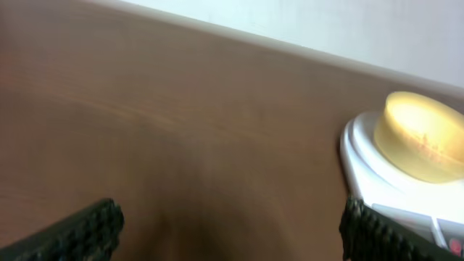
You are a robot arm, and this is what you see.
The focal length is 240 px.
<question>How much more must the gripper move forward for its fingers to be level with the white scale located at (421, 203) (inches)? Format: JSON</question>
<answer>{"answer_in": 4.7}</answer>
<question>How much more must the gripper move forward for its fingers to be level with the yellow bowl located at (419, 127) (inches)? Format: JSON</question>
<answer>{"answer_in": 8.2}</answer>
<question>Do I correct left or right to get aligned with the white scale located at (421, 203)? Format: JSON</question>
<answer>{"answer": "right"}</answer>
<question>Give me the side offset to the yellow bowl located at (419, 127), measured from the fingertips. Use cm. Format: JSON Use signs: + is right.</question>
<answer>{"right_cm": 24.4}</answer>
